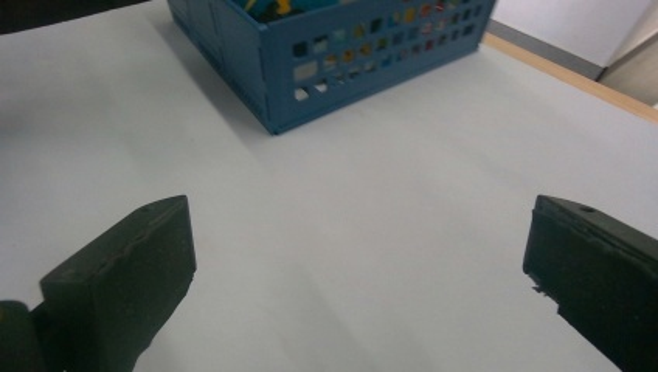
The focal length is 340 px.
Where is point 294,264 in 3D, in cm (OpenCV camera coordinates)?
(-2.1, 4.7, 20.3)

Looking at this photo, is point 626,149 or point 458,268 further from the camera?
point 626,149

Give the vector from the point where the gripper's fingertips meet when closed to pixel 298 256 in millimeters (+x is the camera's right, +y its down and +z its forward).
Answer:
(-27, 37, 94)

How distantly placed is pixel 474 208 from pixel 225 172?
0.18 m

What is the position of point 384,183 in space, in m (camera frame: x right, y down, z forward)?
(0.041, -0.001, 0.246)

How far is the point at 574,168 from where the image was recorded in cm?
26.0

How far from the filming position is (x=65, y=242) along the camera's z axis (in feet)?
0.69

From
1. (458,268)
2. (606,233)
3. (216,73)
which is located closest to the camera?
(606,233)

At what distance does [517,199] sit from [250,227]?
0.614 feet

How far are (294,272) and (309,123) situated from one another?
136mm

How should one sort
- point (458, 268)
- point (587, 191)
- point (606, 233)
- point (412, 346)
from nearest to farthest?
point (606, 233), point (412, 346), point (458, 268), point (587, 191)

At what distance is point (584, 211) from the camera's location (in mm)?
76

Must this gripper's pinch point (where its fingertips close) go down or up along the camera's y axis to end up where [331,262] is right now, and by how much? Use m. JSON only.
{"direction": "down", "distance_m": 0.040}

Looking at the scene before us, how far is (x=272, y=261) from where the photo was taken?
0.20 meters

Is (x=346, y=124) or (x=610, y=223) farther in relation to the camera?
(x=346, y=124)

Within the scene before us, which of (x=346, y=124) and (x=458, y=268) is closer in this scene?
(x=458, y=268)

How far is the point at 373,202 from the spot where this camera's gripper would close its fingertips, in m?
0.12

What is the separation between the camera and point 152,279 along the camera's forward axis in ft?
0.23

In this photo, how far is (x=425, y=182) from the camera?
0.25 meters

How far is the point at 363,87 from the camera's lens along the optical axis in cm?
30.1

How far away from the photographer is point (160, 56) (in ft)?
1.16

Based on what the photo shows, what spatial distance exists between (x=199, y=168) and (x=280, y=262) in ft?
0.33

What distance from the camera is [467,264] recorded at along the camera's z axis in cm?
20.6

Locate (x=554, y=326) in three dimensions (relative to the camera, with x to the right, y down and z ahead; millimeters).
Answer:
(124, 77, 183)

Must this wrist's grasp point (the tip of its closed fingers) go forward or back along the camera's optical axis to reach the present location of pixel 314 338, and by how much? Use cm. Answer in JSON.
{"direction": "forward", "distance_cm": 6.4}

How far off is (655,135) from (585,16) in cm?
160.5

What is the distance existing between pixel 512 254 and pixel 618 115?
201mm
